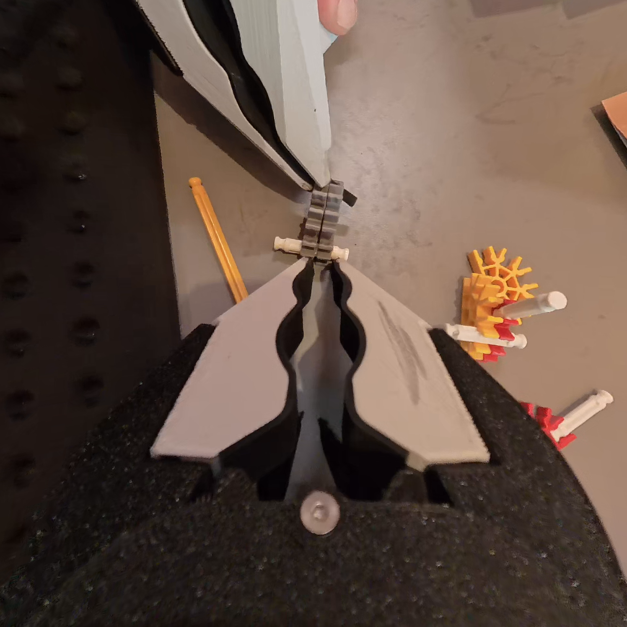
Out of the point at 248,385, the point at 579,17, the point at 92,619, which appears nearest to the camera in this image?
the point at 92,619

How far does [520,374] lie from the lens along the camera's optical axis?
0.488 ft

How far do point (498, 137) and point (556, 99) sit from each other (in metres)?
0.043

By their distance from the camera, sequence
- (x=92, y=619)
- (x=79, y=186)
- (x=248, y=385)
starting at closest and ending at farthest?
1. (x=92, y=619)
2. (x=248, y=385)
3. (x=79, y=186)

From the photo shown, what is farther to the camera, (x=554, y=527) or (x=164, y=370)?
(x=164, y=370)

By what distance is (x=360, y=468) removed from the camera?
7.8cm

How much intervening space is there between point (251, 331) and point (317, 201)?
0.070m

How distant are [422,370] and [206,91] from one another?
12.5 centimetres

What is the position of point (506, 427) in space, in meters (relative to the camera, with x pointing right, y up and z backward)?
(0.039, -0.023, -0.069)

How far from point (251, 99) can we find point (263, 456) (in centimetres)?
12.1

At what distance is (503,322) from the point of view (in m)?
0.128

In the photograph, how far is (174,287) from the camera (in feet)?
0.481

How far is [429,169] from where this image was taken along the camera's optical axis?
0.536 feet

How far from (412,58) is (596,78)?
103mm

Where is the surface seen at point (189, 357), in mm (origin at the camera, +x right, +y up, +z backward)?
(-31, -11, -86)

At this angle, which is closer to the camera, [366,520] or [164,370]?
[366,520]

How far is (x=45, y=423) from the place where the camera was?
120 millimetres

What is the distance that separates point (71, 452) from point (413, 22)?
10.06 inches

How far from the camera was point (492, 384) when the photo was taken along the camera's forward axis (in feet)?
0.256

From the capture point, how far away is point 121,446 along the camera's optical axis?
67 mm

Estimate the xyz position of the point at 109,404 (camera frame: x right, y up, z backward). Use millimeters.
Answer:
(-72, -31, -122)

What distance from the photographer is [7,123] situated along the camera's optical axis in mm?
136
